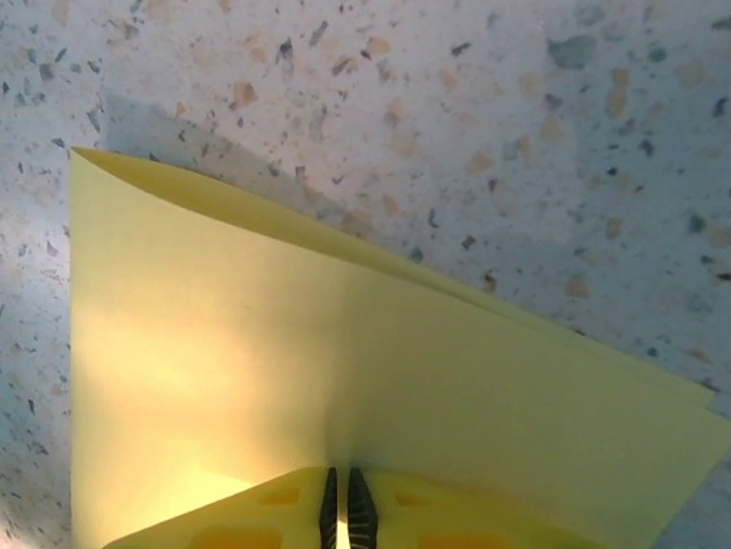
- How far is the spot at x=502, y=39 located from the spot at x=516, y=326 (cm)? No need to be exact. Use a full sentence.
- The segment joining the spot at x=502, y=39 and the spot at x=516, y=326 has a length of 3 cm.
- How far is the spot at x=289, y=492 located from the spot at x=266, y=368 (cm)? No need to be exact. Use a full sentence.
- The segment joining the spot at x=289, y=492 and the spot at x=266, y=368 has a length of 2 cm.
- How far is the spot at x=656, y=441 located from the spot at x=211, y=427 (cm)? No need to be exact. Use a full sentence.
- The segment joining the spot at x=656, y=441 and the spot at x=211, y=427 has a length of 7 cm.
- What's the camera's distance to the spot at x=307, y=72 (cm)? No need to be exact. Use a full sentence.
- The distance from the camera to the spot at x=307, y=72 is 7 cm.
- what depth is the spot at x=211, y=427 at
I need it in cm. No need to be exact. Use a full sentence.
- From the look of it, the spot at x=211, y=427 is 10 cm from the camera.
